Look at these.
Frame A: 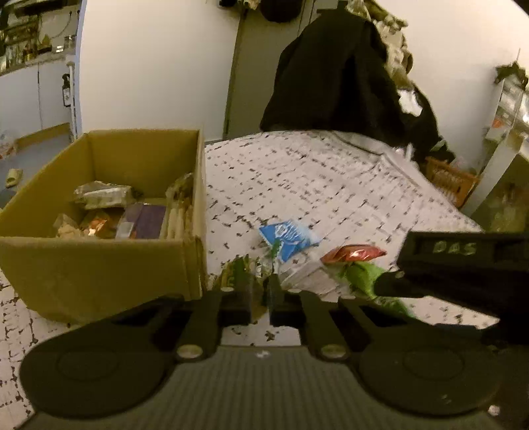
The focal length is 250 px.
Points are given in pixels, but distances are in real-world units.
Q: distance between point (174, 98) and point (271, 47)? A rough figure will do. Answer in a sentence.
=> My estimate is 598mm.
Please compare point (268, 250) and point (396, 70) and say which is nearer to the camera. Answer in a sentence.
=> Point (268, 250) is the nearer one.
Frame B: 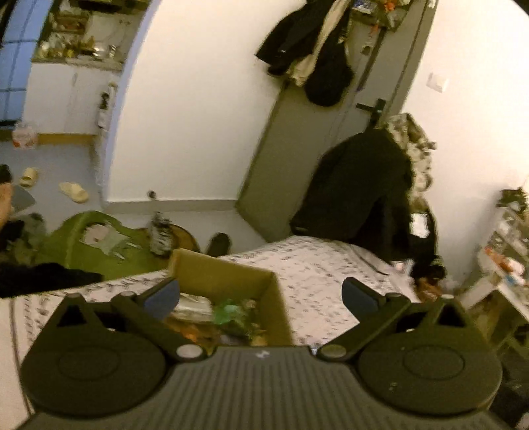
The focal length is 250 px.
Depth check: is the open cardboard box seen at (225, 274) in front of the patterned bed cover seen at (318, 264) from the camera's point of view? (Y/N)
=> Y
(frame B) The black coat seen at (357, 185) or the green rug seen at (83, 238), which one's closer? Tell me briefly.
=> The black coat, by the look of it.
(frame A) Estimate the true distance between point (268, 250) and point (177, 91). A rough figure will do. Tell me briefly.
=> Just about 1272mm.
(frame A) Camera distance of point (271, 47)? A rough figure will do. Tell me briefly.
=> Maybe 1080mm.
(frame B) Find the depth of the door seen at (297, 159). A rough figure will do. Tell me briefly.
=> Somewhere near 1382mm.
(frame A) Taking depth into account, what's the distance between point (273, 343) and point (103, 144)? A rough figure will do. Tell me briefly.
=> About 278mm, straight-line.
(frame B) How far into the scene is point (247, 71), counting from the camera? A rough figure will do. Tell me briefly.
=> 1205mm.
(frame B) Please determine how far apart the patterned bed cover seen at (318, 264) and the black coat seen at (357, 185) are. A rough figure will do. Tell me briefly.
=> About 240mm apart.
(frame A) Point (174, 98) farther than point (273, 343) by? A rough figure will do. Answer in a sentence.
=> I'd say 1013mm.
